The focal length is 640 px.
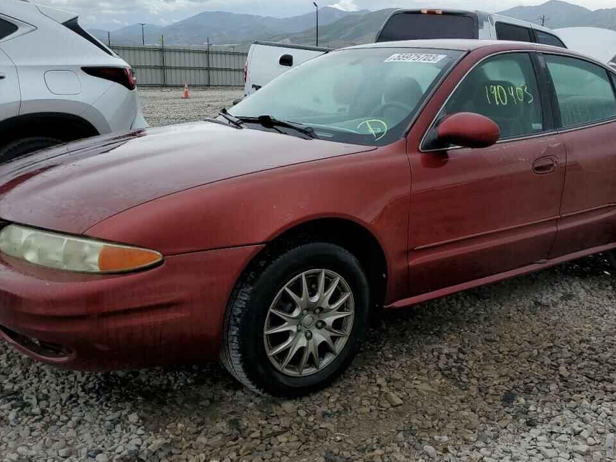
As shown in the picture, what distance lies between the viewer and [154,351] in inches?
93.3

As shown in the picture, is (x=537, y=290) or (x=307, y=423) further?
(x=537, y=290)

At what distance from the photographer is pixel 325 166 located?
2700 mm

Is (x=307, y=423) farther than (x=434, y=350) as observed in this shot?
No

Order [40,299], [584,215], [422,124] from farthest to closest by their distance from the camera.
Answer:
[584,215] > [422,124] > [40,299]

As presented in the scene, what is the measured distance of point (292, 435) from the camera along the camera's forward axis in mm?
2535

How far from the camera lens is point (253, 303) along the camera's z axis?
2.45 meters

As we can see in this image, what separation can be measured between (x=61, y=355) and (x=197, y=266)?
60 centimetres

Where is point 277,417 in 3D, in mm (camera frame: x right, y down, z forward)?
(-127, 778, 2648)

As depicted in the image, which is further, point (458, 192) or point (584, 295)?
point (584, 295)

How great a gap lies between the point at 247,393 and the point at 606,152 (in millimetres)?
2556

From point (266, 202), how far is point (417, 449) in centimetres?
112

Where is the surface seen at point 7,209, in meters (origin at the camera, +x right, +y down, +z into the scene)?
(-1.19, -0.09, 2.55)

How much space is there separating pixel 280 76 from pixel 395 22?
17.1 feet

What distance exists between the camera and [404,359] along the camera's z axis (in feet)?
10.4

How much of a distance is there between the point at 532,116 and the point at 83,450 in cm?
275

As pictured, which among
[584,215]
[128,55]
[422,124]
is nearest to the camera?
[422,124]

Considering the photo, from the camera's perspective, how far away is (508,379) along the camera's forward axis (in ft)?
9.82

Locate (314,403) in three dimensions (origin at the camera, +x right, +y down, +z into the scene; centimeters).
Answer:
(3, 75, 276)

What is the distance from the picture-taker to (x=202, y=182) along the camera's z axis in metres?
2.48

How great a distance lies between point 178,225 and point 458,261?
1.49m

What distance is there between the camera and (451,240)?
10.1ft

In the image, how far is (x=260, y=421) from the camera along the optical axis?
8.60 ft
